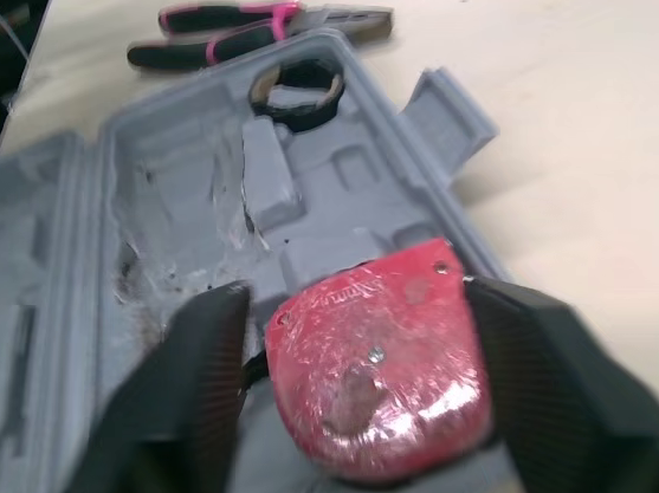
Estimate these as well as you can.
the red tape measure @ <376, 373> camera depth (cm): 12
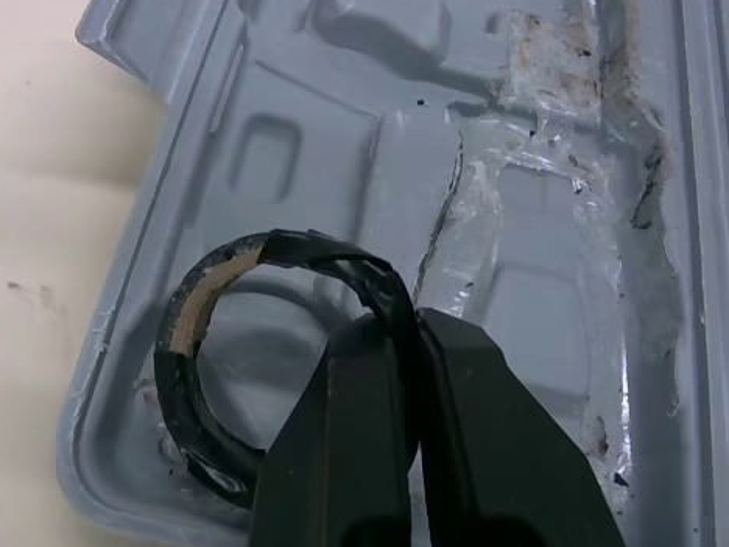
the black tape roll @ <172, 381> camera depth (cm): 9
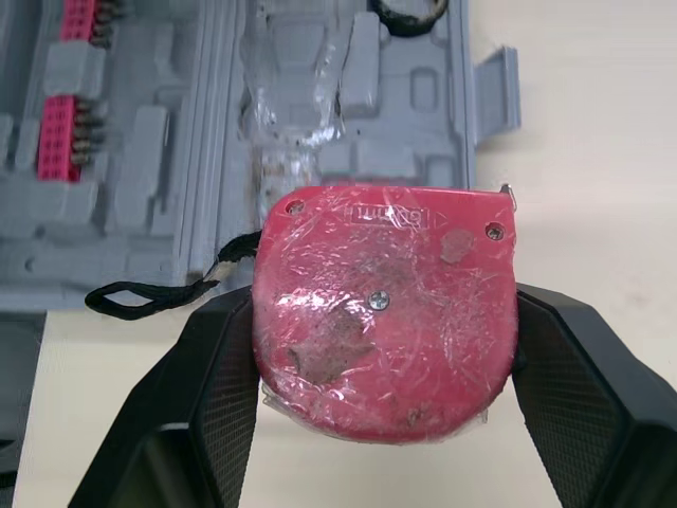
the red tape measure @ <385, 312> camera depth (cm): 9
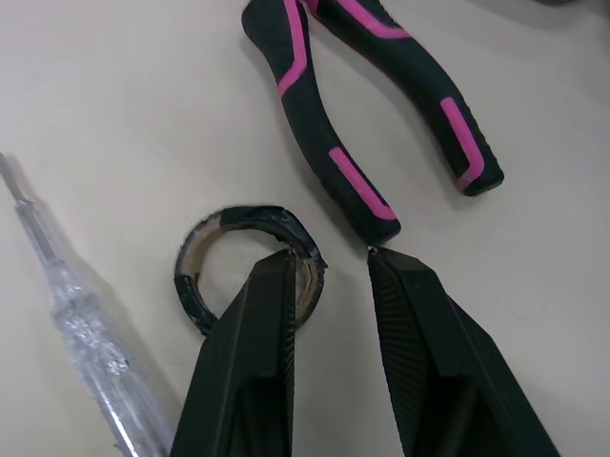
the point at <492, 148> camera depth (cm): 12
